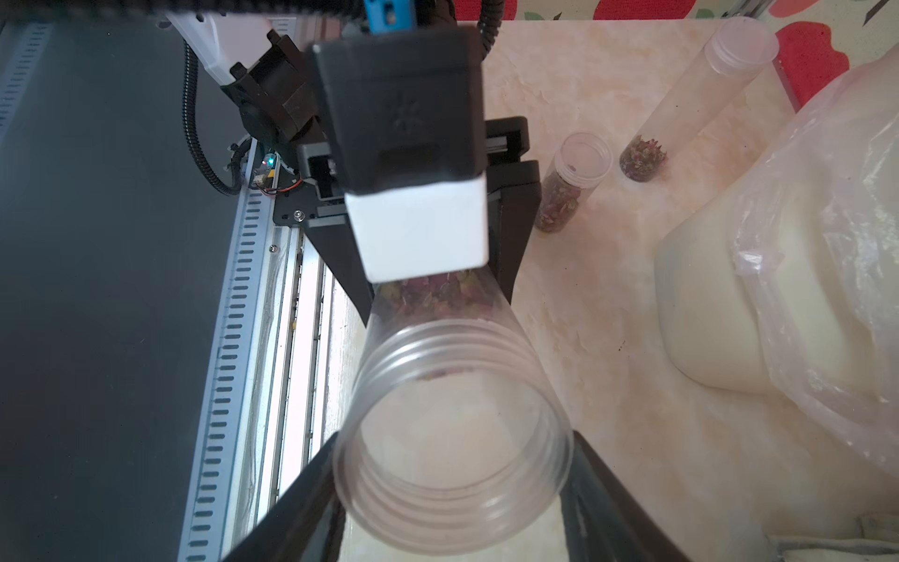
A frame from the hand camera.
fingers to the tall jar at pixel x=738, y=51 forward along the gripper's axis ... 279 mm
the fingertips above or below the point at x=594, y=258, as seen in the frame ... below
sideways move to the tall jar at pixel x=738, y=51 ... 258 mm to the right
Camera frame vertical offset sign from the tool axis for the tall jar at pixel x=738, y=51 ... up
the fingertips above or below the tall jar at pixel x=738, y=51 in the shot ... below
